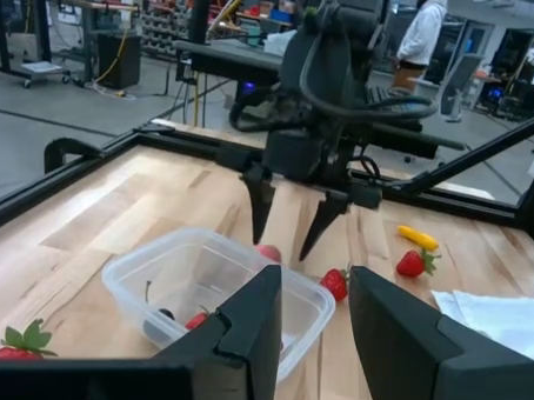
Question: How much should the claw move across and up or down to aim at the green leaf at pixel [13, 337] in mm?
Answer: Left 216 millimeters, down 130 millimeters.

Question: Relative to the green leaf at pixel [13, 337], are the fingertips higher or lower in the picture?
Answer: Higher.

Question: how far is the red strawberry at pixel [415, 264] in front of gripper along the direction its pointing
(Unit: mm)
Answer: Around 329 millimeters.

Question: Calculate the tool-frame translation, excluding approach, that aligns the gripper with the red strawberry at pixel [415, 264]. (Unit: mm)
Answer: Right 155 millimeters, down 164 millimeters.

